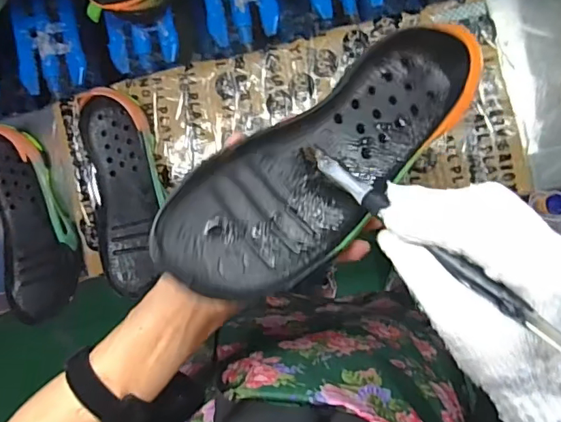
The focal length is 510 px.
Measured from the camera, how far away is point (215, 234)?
322 millimetres

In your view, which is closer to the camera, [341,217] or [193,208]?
[193,208]

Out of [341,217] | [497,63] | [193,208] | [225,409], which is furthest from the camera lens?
[497,63]

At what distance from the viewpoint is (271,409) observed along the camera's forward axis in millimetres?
397

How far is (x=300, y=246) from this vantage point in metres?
0.34

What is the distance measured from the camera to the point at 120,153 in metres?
0.64

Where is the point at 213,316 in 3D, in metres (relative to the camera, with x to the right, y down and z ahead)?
(-0.050, 0.078, 0.379)

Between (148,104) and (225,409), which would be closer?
(225,409)

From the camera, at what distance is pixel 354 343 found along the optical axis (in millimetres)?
487

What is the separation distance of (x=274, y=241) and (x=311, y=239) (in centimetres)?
2.6

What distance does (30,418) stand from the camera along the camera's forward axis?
1.212ft

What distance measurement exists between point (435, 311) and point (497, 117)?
1.281 feet

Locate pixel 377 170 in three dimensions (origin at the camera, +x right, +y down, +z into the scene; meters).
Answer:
(0.069, -0.029, 0.364)

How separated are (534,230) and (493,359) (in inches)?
2.94

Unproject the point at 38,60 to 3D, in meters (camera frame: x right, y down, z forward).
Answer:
(-0.335, -0.209, 0.700)

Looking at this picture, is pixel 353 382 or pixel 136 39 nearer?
pixel 353 382

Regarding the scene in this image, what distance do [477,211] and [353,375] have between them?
200mm

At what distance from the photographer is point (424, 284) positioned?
0.956 ft

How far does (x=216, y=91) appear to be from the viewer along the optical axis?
642mm

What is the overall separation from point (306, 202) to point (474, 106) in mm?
344

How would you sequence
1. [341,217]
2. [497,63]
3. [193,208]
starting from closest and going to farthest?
[193,208] → [341,217] → [497,63]

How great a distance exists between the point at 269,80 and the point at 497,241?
0.42 metres

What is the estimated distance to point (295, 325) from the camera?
0.58 m
